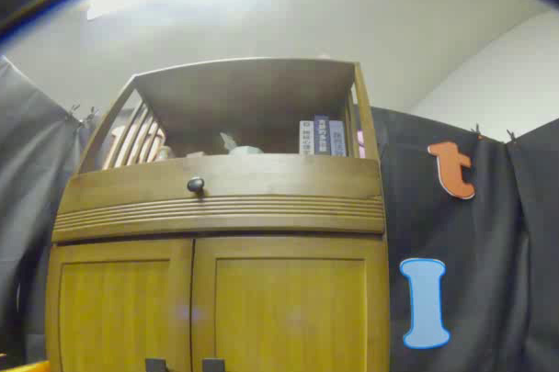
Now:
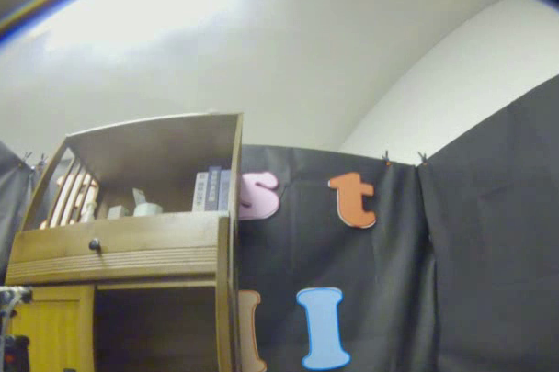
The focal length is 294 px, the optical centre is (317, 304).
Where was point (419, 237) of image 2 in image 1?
[515, 216]
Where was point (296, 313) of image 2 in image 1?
[398, 285]
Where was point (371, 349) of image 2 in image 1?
[469, 329]
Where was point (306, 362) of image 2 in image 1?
[407, 339]
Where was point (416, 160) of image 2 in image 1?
[505, 137]
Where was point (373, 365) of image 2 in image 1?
[470, 346]
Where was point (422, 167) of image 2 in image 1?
[511, 145]
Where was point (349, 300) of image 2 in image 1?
[451, 275]
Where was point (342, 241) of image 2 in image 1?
[443, 211]
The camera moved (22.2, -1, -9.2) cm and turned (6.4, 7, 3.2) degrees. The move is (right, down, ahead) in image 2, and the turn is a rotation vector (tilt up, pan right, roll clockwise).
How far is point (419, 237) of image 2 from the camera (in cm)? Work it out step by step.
In image 1: (515, 216)
Lens distortion: too large to triangulate
Depth ~ 117.2 cm
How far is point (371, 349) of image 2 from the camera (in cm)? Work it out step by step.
In image 1: (469, 329)
Lens distortion: too large to triangulate
Depth ~ 105.6 cm
